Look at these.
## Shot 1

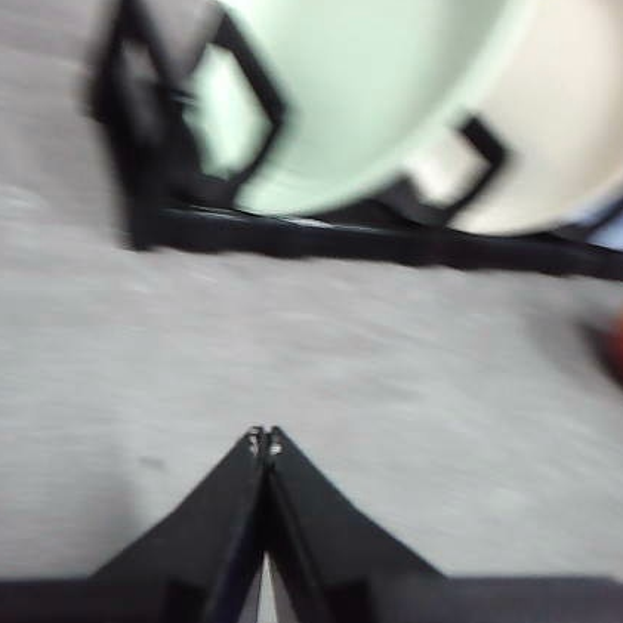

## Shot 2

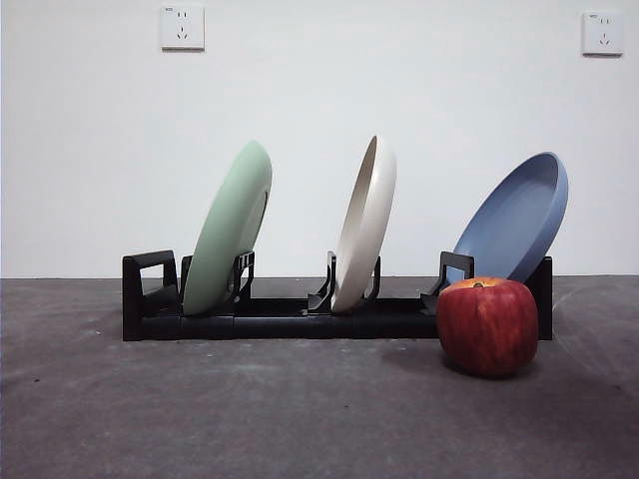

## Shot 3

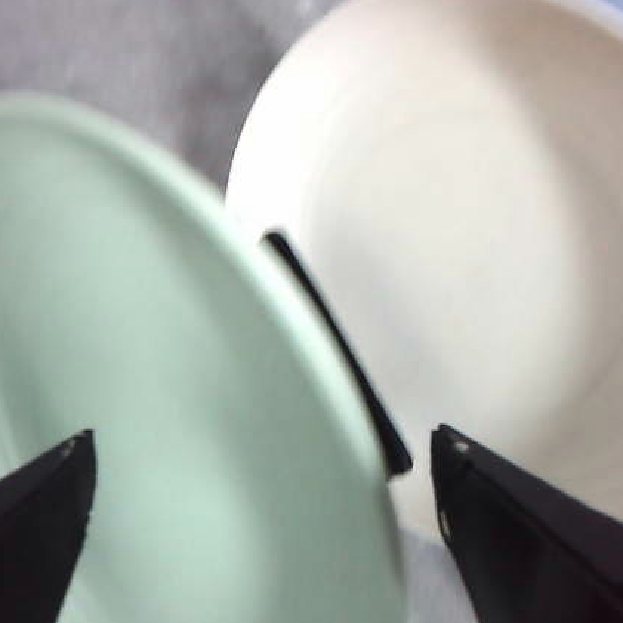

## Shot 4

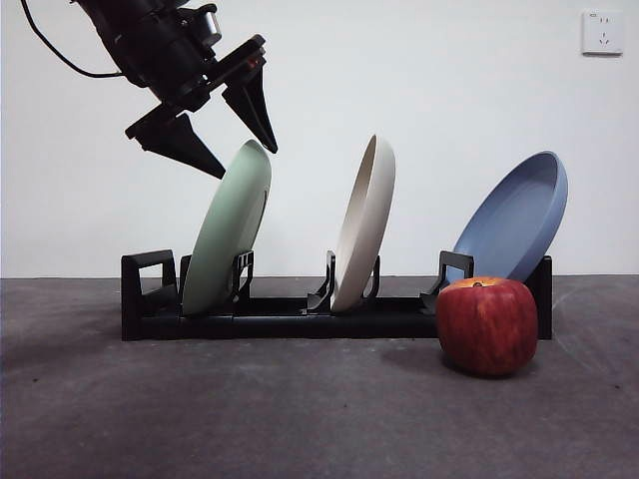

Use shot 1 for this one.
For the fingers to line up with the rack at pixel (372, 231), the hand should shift six centimetres to the right.
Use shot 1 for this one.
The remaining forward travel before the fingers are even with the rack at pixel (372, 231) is twenty-five centimetres.
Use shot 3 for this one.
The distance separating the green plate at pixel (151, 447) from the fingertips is seven centimetres.
